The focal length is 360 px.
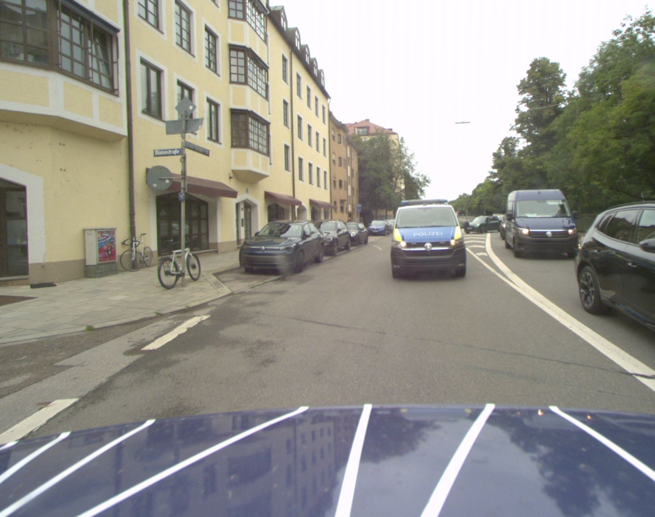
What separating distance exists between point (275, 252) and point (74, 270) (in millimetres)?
5048

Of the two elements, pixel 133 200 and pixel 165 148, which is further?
pixel 165 148

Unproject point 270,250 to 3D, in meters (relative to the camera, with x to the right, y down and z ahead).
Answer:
(-1.59, -0.25, 10.97)

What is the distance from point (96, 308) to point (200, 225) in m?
8.73

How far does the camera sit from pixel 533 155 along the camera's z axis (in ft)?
136

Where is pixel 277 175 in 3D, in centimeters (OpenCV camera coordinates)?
(-309, -556, 2402)

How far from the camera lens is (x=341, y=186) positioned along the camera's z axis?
43.6 m

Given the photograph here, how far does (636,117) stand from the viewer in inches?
607

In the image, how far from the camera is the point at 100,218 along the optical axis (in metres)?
11.0

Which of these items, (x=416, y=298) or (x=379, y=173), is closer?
(x=416, y=298)

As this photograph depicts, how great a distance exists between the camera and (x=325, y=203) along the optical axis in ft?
113

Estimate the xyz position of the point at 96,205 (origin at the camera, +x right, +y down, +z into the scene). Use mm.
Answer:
(-6297, -1522, 10788)

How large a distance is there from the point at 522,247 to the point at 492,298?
5.65m

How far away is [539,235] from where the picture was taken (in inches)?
445

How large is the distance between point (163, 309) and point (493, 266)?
9.36 m

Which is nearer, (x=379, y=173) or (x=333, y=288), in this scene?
(x=333, y=288)

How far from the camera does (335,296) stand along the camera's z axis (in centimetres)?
824

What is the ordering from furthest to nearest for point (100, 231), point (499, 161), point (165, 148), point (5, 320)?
1. point (499, 161)
2. point (165, 148)
3. point (100, 231)
4. point (5, 320)

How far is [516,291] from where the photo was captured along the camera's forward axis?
759 centimetres

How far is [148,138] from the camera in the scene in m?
12.5

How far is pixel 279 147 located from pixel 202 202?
31.1 ft

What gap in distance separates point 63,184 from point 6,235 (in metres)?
1.65

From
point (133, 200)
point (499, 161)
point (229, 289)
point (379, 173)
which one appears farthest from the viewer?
point (499, 161)
